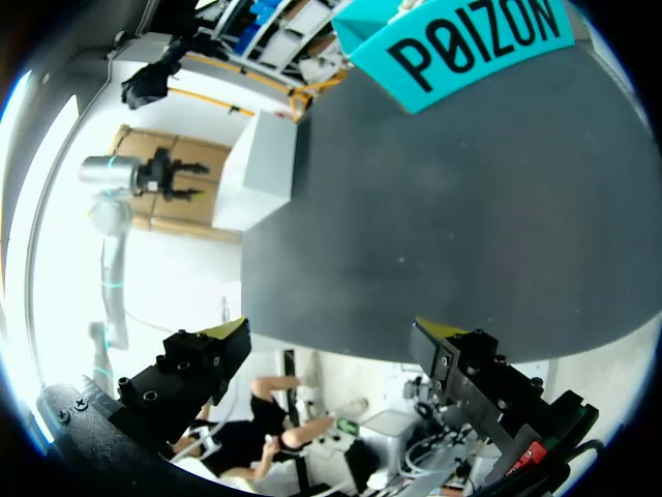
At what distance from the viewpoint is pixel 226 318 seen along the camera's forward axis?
1393mm

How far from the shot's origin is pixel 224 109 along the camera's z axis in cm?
172.0

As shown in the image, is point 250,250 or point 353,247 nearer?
point 353,247

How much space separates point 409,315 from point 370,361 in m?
1.047

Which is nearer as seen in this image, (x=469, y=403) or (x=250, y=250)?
(x=469, y=403)

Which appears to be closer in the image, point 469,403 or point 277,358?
point 469,403

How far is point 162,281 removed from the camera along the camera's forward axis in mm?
1192

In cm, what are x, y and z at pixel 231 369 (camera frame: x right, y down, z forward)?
(-4.8, 5.9, 8.5)

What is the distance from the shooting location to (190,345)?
0.065 m

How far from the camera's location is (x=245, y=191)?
51.6 cm

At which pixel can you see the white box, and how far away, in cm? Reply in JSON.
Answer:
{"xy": [264, 171], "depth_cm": 54.2}

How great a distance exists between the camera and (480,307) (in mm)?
201

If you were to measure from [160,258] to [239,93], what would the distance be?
173.3cm

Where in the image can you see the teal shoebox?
[465, 41]

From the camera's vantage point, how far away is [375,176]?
35.7cm

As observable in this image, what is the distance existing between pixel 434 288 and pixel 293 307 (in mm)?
339

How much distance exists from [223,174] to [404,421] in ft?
4.479

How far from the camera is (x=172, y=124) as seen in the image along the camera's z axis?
4.454ft

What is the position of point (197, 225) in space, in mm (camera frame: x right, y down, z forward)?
(-946, -144, 1334)
